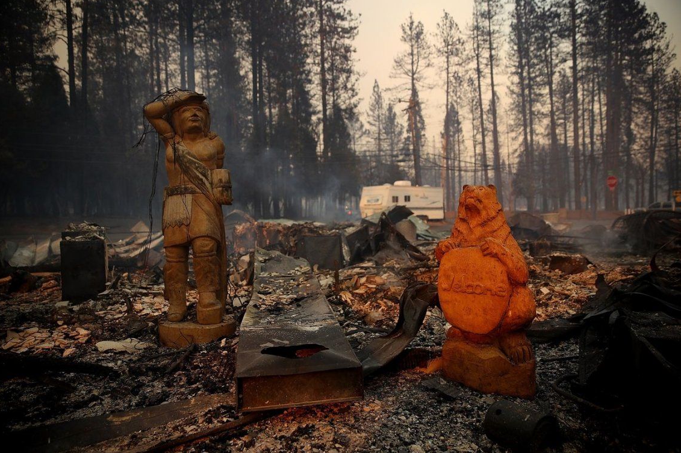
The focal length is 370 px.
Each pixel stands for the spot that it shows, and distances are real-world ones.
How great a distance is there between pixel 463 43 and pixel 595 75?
9315 millimetres

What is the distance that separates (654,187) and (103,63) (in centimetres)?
4087

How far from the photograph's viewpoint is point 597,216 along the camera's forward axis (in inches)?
811

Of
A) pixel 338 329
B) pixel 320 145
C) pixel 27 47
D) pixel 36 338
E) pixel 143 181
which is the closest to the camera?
pixel 338 329

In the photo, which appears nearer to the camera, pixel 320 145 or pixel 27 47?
pixel 27 47

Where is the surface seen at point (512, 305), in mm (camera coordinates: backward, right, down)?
(-2755, 1297, 598)

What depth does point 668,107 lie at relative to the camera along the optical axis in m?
25.5

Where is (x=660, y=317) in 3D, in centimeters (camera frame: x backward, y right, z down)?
(-317, 277, 79)

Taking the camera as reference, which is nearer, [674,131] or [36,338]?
[36,338]

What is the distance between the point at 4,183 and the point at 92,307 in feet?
57.2

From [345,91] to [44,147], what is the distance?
59.9 feet

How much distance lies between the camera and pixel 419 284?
144 inches

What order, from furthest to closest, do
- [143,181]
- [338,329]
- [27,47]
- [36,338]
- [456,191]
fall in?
[456,191], [143,181], [27,47], [36,338], [338,329]

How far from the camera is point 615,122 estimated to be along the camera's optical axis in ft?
74.8

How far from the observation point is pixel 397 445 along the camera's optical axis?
90.9 inches

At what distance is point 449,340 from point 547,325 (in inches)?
69.0

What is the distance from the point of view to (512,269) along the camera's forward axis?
274 centimetres

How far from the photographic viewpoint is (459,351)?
298cm

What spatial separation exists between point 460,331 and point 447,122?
103 feet

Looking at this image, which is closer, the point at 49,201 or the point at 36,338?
the point at 36,338

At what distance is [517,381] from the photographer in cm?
276

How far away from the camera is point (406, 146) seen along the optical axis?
124ft

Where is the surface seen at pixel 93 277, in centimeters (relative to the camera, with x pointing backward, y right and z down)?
(-620, -419, 86)
